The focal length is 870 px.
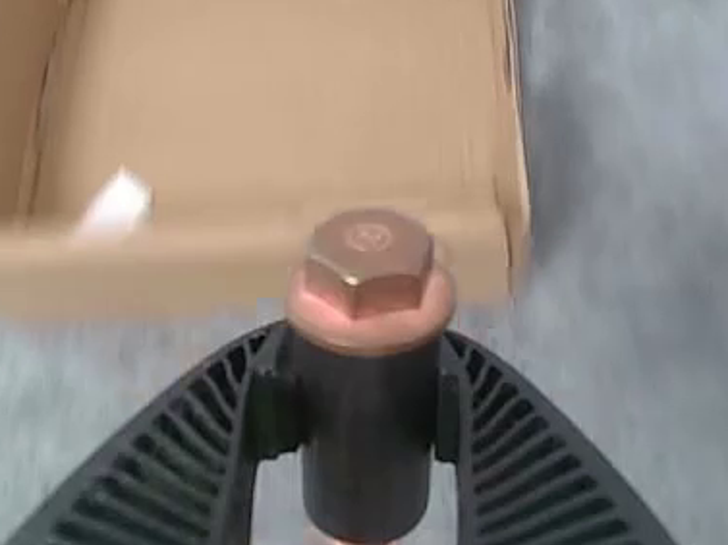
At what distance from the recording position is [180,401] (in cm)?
11.1

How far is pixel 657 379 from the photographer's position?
0.947ft

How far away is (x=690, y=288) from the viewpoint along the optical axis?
0.978 feet

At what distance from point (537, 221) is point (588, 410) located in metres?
0.071

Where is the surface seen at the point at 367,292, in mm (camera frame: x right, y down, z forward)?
(0, 2, 102)

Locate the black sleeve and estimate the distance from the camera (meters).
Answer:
[365, 466], 0.121 meters

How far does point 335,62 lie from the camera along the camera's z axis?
356 mm

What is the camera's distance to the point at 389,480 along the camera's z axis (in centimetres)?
12.4

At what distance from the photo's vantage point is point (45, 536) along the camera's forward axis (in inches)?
3.47

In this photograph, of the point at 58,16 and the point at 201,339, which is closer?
the point at 201,339

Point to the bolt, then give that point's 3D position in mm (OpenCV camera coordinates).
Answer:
(369, 281), at (1, 1, 102)

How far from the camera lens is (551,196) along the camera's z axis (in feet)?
1.050

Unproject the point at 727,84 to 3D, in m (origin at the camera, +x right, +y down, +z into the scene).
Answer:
(0.140, -0.073, 0.326)

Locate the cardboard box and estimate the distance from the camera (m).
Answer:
[213, 252], 0.258 m

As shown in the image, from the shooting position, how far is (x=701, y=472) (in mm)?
276

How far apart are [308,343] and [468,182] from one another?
22.6cm

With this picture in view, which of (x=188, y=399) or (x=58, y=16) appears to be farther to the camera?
(x=58, y=16)

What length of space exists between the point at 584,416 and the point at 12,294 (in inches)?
7.61

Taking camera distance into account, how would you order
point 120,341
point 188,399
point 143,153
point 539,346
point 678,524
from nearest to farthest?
point 188,399
point 678,524
point 539,346
point 120,341
point 143,153

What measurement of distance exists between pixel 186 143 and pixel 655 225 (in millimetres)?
185
